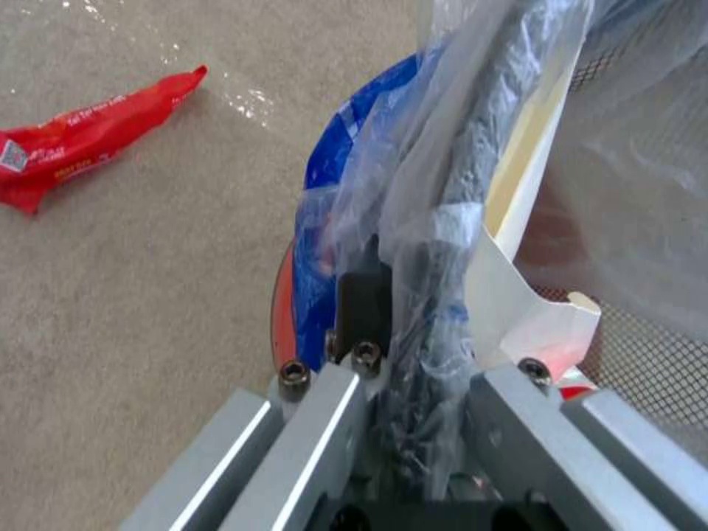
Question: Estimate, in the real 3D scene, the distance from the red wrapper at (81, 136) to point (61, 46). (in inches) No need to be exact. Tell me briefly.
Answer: 4 inches

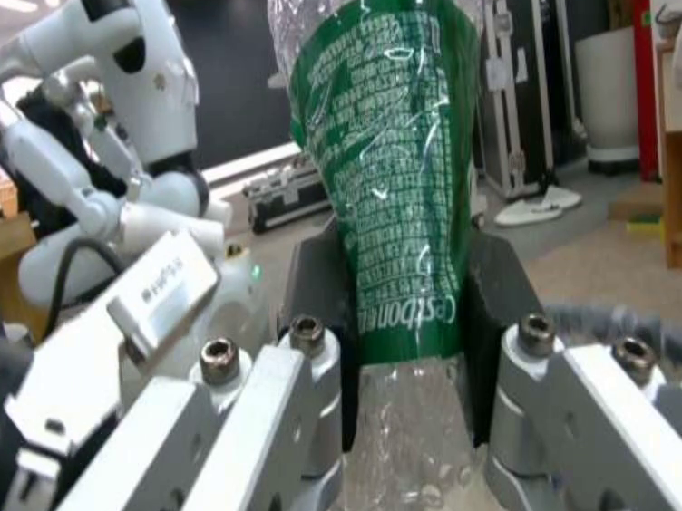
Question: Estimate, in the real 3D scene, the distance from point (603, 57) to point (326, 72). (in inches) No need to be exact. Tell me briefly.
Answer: 85 inches

